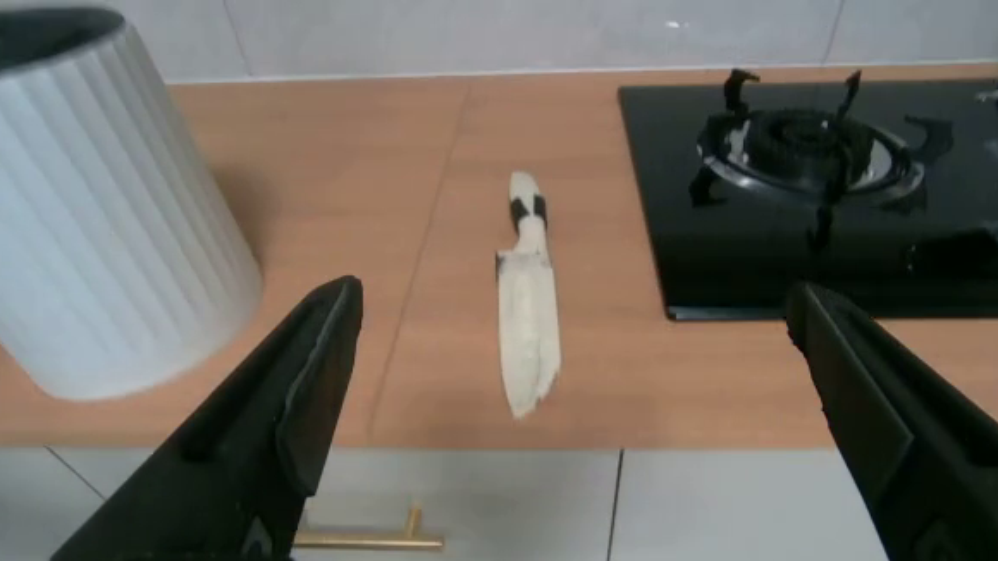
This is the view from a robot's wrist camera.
quick check: the holder at (105, 205) or the knife at (529, 308) closer to cam? Reply in plain English.
Going with the holder.
Find the true width of the knife at (529, 308). [millimetres] Reply in plain English.
Maybe 43 mm.
